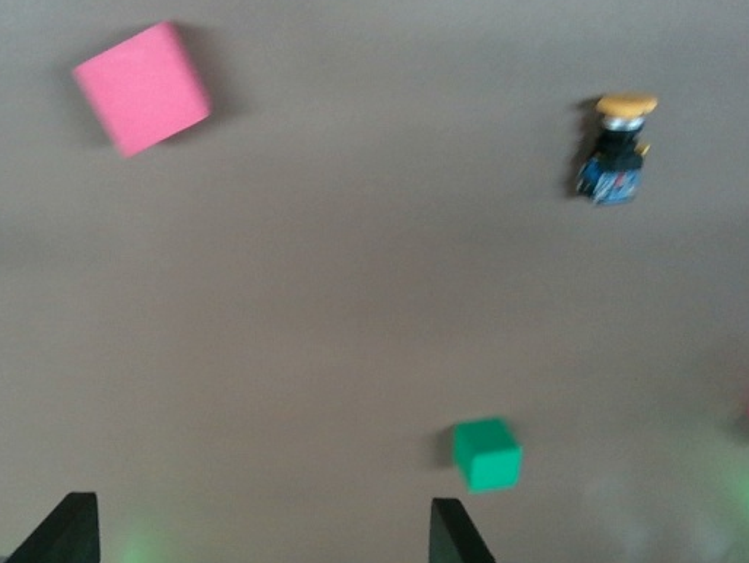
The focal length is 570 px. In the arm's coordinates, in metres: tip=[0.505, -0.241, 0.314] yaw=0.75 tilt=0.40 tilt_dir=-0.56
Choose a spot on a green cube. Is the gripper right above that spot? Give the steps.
Green cube: at (488, 454)
Spot straight below the gripper: (241, 210)
Gap right in the picture ≈ 0.221 m
Gap up in the picture ≈ -0.241 m
Picture right, in the arm's axes = (cos(yaw), sin(yaw)) = (cos(0.75), sin(0.75)) = (0.732, 0.682)
Picture up, in the arm's axes = (-sin(yaw), cos(yaw)) = (-0.682, 0.732)
Move = gap right × picture right + gap up × picture up = 0.221 × (0.732, 0.682) + (-0.241) × (-0.682, 0.732) = (0.326, -0.026) m
New position = tip + move = (0.505, -0.241) + (0.326, -0.026) = (0.831, -0.267) m
Distance to move = √(0.326² + (-0.026)²) = 0.327 m
Lined up (within 0.02 m)? 0.327 ≥ 0.02, so no
